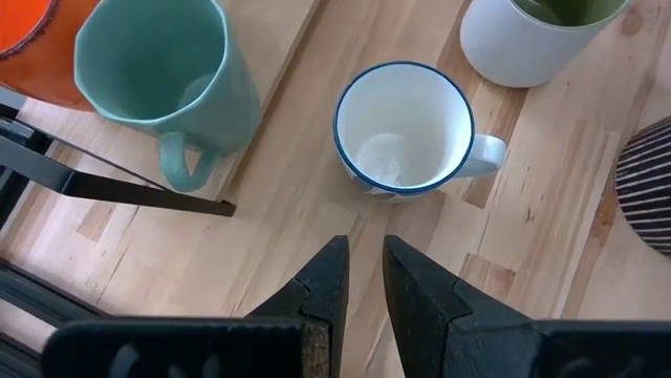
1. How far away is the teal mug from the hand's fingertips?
Around 21.8 cm
